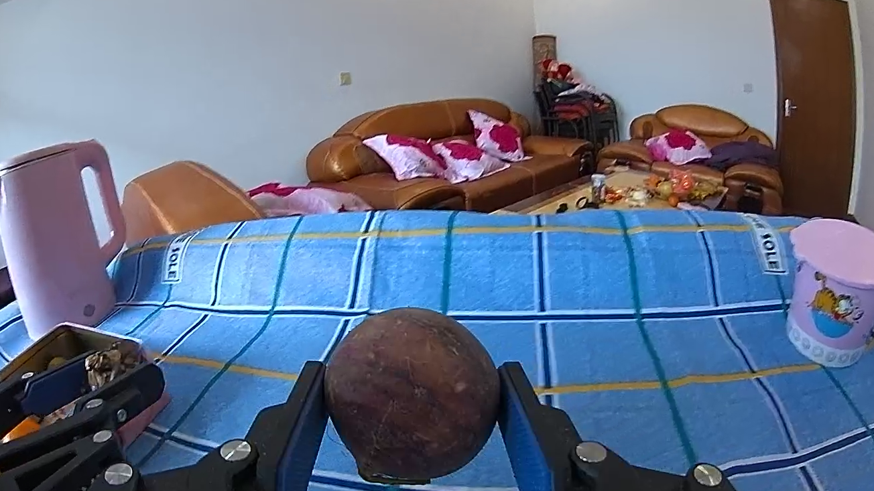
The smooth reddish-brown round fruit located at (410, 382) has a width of 0.044 metres.
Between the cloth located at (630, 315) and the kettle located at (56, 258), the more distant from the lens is the kettle.
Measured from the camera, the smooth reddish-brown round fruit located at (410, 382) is 0.095 metres away.
